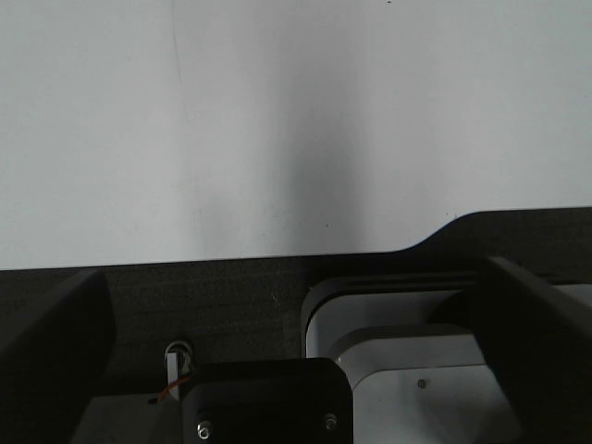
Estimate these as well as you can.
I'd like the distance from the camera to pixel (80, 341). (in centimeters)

around 10.3 cm

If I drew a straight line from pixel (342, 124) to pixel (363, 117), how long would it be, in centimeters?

around 1.4 cm

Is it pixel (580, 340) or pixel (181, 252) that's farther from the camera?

pixel (181, 252)

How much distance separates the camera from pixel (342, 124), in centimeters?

around 28.9 cm

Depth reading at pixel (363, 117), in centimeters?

around 29.0 cm

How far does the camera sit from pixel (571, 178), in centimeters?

around 30.0 cm

